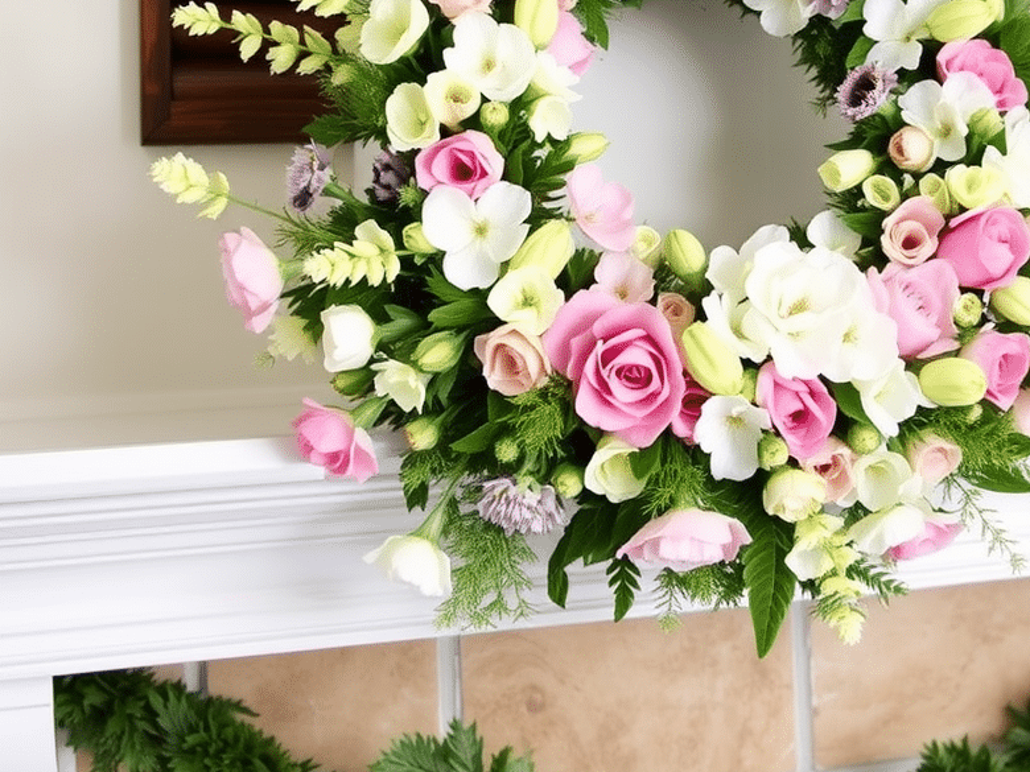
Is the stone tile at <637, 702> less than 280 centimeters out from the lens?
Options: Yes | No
Yes

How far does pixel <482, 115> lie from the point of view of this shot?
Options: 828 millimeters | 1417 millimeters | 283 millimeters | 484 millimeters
1417 millimeters

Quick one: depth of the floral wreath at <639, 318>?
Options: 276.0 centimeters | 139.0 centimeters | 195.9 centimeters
139.0 centimeters

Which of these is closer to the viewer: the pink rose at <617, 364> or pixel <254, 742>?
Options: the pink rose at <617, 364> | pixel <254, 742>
the pink rose at <617, 364>

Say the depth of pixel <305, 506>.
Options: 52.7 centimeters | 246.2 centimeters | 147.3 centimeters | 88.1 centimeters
147.3 centimeters

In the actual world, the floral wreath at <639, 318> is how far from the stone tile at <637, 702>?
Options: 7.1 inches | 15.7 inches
15.7 inches

